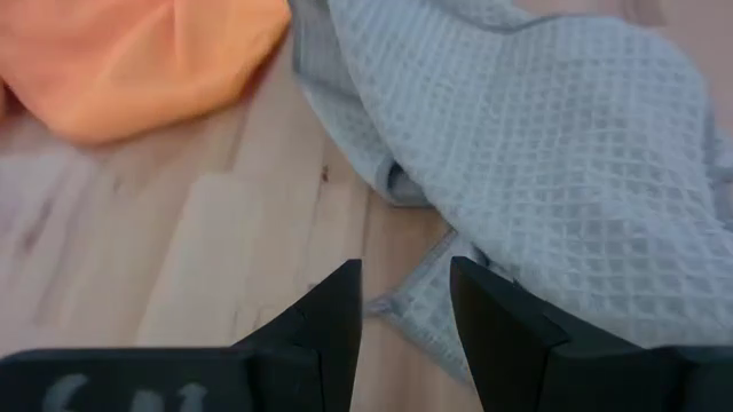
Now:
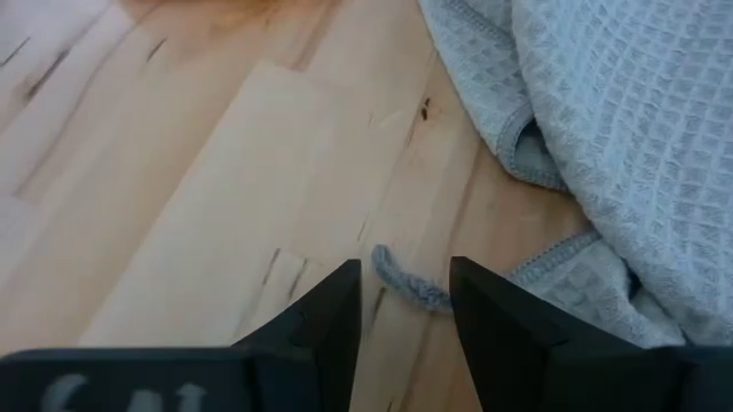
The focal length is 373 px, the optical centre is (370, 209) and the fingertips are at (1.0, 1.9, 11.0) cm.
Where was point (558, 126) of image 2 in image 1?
[408, 163]
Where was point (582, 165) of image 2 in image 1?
[430, 186]
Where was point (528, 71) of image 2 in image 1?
[384, 131]
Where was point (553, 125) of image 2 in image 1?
[405, 163]
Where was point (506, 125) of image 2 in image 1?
[379, 170]
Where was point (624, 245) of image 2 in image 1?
[468, 233]
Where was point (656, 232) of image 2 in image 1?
[487, 218]
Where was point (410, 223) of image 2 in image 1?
[330, 260]
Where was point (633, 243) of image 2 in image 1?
[473, 229]
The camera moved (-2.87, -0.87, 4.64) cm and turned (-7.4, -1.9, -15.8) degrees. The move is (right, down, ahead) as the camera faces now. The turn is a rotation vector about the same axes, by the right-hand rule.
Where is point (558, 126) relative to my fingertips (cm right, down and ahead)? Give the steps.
Same point in image 1: (408, 163)
Lens distortion: small
Corrected for the turn = (408, 163) rotated by (7.4, 1.9, 15.8) degrees = (440, 128)
Disparity in x = 440 - 558 = -118 px
Pixels from centre = 440 - 370 = 70 px
Depth = (focal length * move right - pixels from centre * move ahead) / disparity = (373 * (-2.87) - 70 * 4.64) / (-118) = (-1070.51 - 324.8) / (-118) = -1395.31 / (-118) = 11.8 cm
Right of the camera = (x - centre x) * depth / focal length = (558 - 370) * 11.8 / 373 = 5.9 cm
Down from the camera = (y - centre y) * depth / focal length = (126 - 209) * 11.8 / 373 = -2.6 cm
From the fingertips = (right, down, depth) - fingertips = (5.9, -2.6, 11.8) - (1.0, 1.9, 11.0) = (4.9, -4.5, 0.8) cm
Between the fingers? no
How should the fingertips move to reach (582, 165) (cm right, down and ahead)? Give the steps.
Same point in image 1: (430, 186)
Lens distortion: small
Corrected for the turn = (430, 186) rotated by (7.4, 1.9, 15.8) degrees = (454, 157)
Disparity in x = 454 - 582 = -128 px
Pixels from centre = 454 - 370 = 84 px
Depth = (focal length * move right - pixels from centre * move ahead) / disparity = (373 * (-2.87) - 84 * 4.64) / (-128) = (-1070.51 - 389.76) / (-128) = -1460.27 / (-128) = 11.4 cm
Right of the camera = (x - centre x) * depth / focal length = (582 - 370) * 11.4 / 373 = 6.5 cm
Down from the camera = (y - centre y) * depth / focal length = (165 - 209) * 11.4 / 373 = -1.3 cm
From the fingertips = (right, down, depth) - fingertips = (6.5, -1.3, 11.4) - (1.0, 1.9, 11.0) = (5.5, -3.2, 0.4) cm
Between the fingers? no
